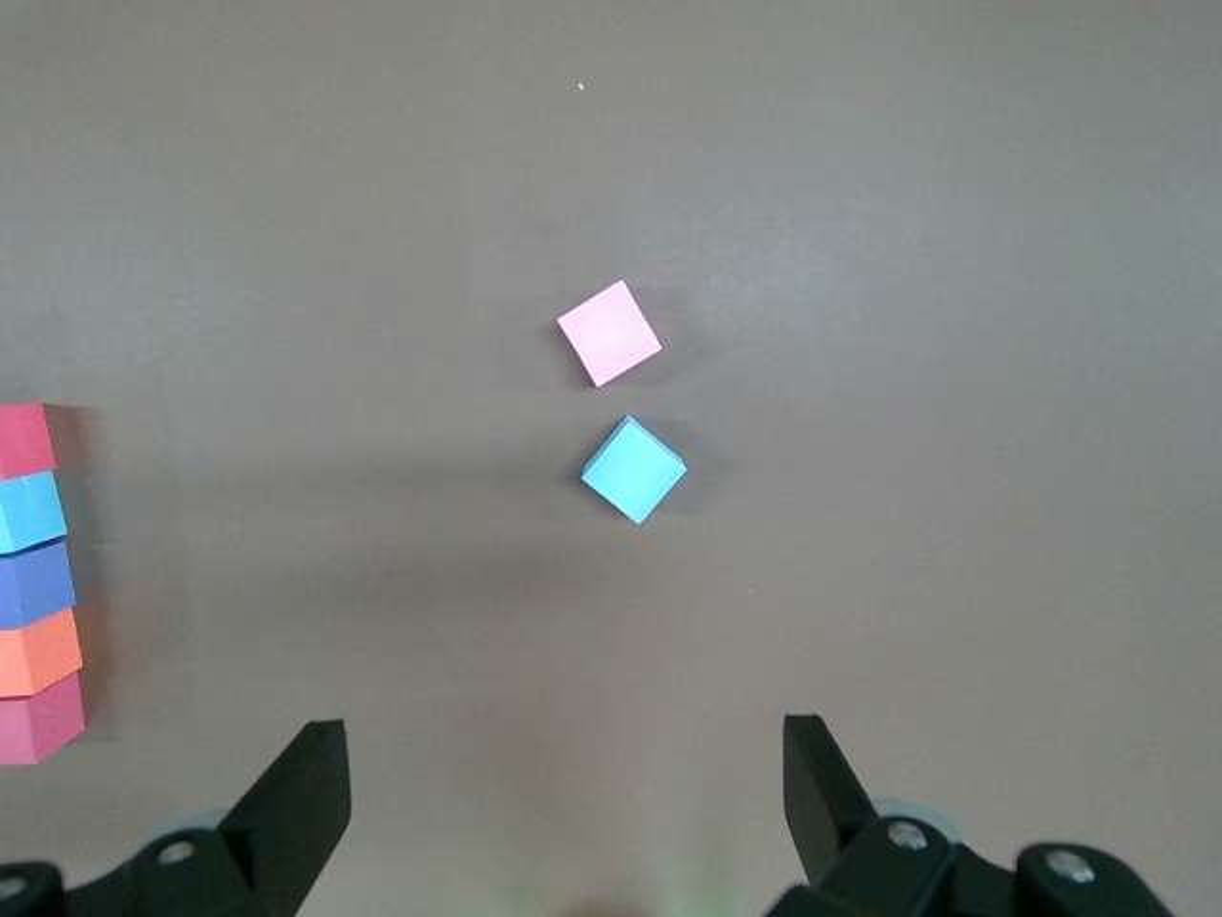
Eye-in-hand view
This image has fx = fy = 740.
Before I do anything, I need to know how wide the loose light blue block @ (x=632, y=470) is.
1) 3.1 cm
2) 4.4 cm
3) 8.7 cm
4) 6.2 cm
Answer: 4)
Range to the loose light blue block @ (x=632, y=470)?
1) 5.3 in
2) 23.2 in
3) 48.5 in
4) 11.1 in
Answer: 2)
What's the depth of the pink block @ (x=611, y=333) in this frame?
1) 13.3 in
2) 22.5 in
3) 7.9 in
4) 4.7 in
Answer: 2)
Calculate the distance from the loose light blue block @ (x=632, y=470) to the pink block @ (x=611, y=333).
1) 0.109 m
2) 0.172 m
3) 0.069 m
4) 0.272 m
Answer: 1)
